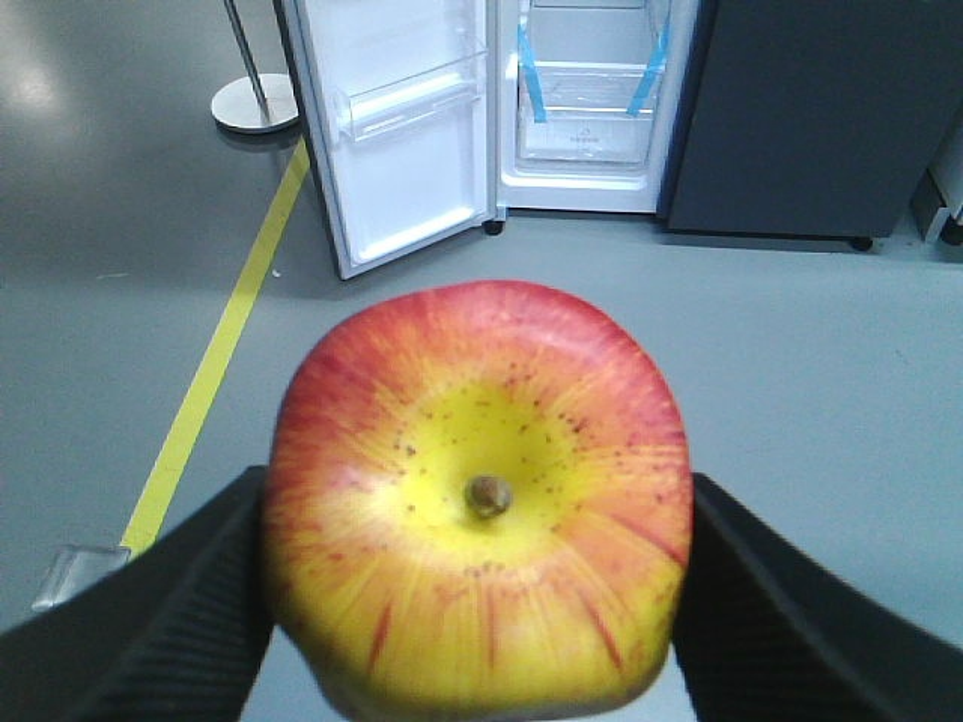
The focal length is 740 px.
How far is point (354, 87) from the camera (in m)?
1.25
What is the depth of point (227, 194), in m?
1.83
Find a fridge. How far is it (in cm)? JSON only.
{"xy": [453, 113], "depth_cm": 140.6}
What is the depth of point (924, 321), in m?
1.50
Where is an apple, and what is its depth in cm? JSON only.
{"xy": [479, 492], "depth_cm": 10.5}
